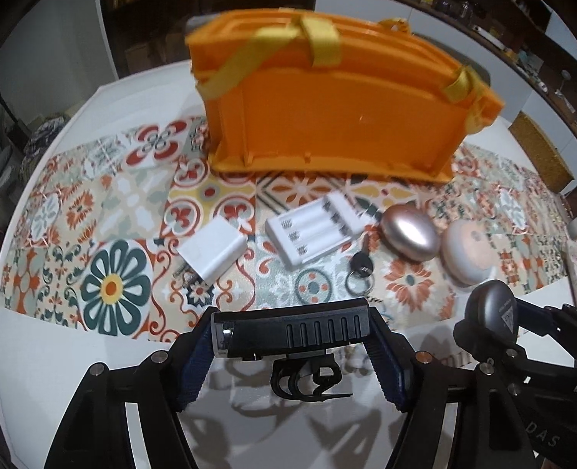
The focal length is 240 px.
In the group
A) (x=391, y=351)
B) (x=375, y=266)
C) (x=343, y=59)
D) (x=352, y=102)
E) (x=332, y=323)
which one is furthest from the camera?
(x=375, y=266)

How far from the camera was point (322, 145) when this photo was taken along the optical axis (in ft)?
0.72

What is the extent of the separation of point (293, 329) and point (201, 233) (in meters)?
0.12

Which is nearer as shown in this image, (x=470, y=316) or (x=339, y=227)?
(x=470, y=316)

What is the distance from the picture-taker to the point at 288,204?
0.22 meters

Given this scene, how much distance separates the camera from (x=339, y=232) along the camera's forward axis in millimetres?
207

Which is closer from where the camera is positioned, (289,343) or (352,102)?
(289,343)

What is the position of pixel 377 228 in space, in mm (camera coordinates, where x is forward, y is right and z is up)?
(218, 86, 7)

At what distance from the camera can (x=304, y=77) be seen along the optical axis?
14.4 cm

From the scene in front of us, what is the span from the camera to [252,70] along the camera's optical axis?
13.1 cm

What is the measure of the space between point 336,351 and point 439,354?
101mm

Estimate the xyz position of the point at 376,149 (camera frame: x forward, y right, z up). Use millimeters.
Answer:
(225, 91, 90)

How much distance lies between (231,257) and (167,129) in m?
0.23

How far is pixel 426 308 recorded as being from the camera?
7.16 inches

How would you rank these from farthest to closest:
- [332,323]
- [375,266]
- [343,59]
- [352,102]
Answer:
1. [375,266]
2. [352,102]
3. [343,59]
4. [332,323]

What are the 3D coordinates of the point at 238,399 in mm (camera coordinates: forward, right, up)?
(140, -37, -120)

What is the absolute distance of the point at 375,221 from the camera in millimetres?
222

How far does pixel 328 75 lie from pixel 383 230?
0.14 meters

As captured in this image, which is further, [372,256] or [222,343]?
[372,256]

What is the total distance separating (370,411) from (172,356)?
15.7cm

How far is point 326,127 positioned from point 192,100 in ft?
0.84

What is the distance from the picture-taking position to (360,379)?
15.2 centimetres

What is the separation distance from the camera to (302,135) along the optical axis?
8.18 inches
